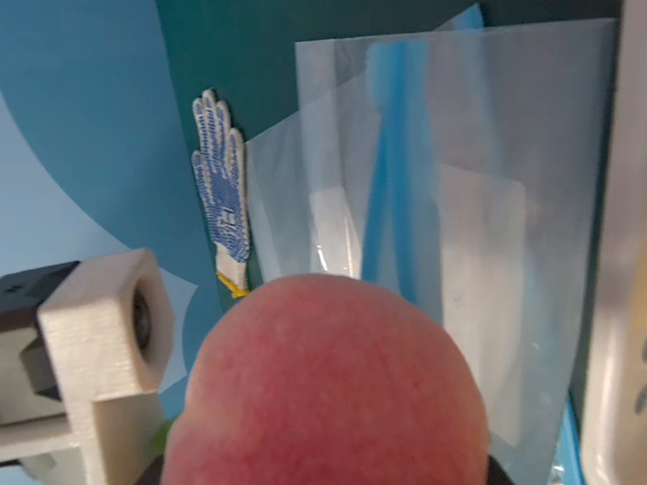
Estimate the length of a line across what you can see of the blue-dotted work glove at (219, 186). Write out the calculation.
Actual size ≈ 22.7 cm
Edge pixels: (216, 98), (224, 284)
Size in pixels = √((224 - 216)² + (284 - 98)²) = 186 px
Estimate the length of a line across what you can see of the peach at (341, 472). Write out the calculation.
Actual size ≈ 5.3 cm
Edge pixels: (165, 464), (486, 479)
Size in pixels = √((486 - 165)² + (479 - 464)²) = 321 px
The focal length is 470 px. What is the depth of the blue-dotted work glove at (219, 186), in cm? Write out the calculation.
Distance = focal length × actual size / size in pixels = 470 × 22.7 / 186 = 57.4 cm
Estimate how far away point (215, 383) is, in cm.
7.9
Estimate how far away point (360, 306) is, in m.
0.084
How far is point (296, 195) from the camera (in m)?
0.391
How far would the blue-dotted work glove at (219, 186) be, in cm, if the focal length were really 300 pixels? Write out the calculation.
Distance = focal length × actual size / size in pixels = 300 × 22.7 / 186 = 36.6 cm
